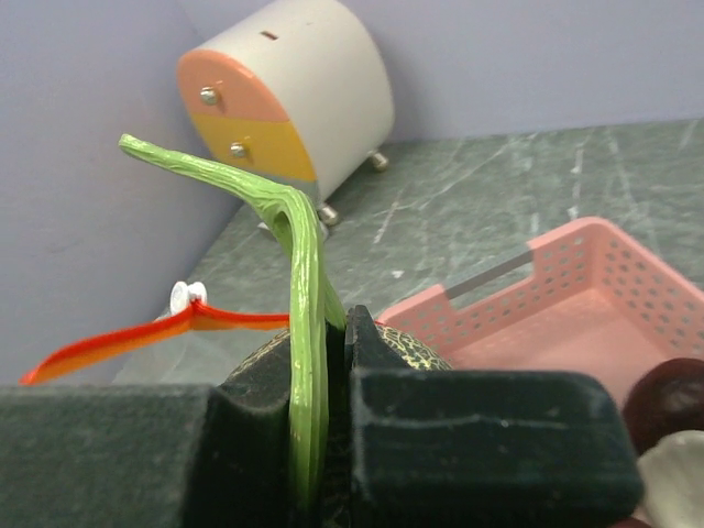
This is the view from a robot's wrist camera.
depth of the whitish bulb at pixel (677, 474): 9.4 inches
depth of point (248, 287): 22.6 inches
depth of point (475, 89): 23.2 inches
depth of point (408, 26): 21.9 inches
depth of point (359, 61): 20.6 inches
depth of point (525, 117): 23.4 inches
